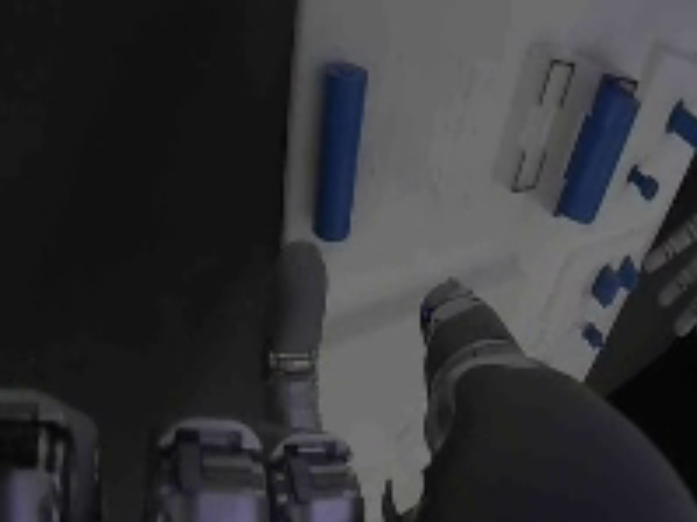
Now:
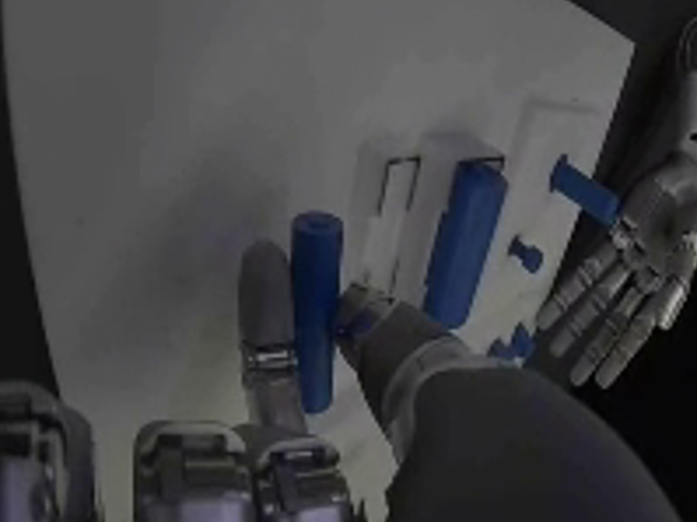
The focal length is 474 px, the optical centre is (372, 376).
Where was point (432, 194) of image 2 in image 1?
[580, 98]
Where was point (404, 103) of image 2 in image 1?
[563, 18]
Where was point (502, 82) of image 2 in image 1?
[637, 21]
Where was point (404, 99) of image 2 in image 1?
[564, 15]
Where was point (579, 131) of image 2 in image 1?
out of view
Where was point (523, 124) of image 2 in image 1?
[651, 64]
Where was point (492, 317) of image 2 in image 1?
[608, 239]
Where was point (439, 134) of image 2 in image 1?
[586, 53]
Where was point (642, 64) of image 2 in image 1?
out of view
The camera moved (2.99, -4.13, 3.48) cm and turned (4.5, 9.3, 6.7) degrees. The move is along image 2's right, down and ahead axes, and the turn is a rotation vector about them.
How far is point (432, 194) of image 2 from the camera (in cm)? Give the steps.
Same point in image 1: (580, 98)
Lens distortion: too large to triangulate
Depth by eye ≈ 21.0 cm
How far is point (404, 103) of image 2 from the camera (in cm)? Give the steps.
Same point in image 1: (563, 18)
Lens distortion: too large to triangulate
Depth by eye ≈ 17.7 cm
